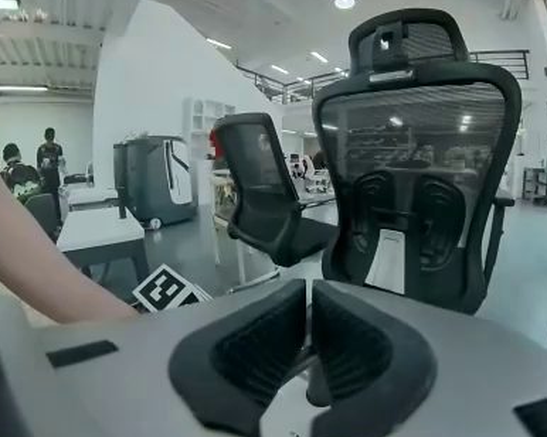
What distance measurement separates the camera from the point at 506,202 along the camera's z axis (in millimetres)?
411

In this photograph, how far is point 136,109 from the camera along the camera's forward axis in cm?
261.3

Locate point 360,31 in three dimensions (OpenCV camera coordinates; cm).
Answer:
(20.2, -45.2, 36.5)

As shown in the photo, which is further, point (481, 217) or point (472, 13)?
point (472, 13)

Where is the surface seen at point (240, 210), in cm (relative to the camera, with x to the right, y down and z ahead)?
(-17.8, -4.3, 115.4)

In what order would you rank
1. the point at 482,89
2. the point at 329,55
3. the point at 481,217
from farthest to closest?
the point at 329,55, the point at 481,217, the point at 482,89

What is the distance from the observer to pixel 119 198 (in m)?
1.15

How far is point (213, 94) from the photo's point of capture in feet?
11.82

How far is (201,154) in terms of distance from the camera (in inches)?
146.13

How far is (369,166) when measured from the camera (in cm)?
51.7

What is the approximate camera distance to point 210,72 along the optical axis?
11.334ft

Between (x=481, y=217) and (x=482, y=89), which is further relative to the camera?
(x=481, y=217)

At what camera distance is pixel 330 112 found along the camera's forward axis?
0.51 meters

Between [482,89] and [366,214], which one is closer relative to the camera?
[482,89]

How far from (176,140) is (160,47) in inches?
74.68

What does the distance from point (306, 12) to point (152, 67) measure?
467.5cm

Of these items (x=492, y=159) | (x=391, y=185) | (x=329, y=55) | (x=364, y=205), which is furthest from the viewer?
(x=329, y=55)

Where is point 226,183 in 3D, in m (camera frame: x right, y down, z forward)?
(-0.285, -0.204, 1.260)

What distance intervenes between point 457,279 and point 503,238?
219.2 cm

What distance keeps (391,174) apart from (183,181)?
2.58 meters

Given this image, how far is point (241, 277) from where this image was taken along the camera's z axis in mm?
1405

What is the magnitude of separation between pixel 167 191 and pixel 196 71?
2451 millimetres

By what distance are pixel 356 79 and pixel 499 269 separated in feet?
6.48
